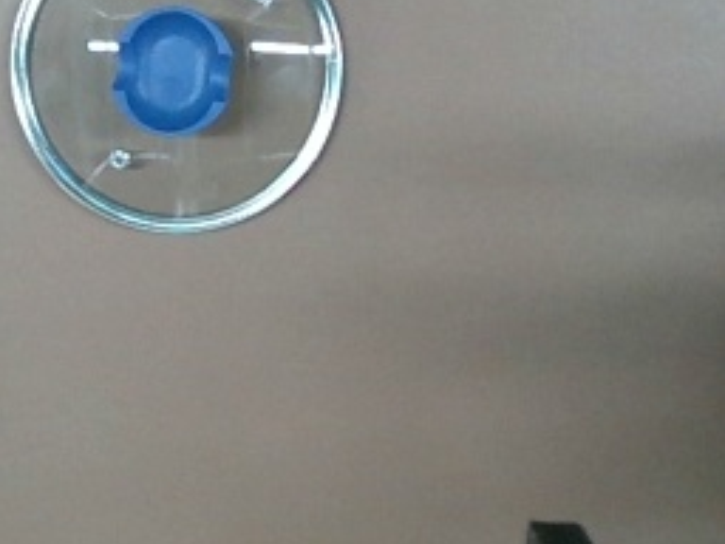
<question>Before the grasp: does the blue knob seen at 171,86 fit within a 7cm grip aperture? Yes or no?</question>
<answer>Yes</answer>
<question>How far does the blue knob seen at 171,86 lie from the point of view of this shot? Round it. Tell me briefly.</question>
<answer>Estimated at 52cm.</answer>
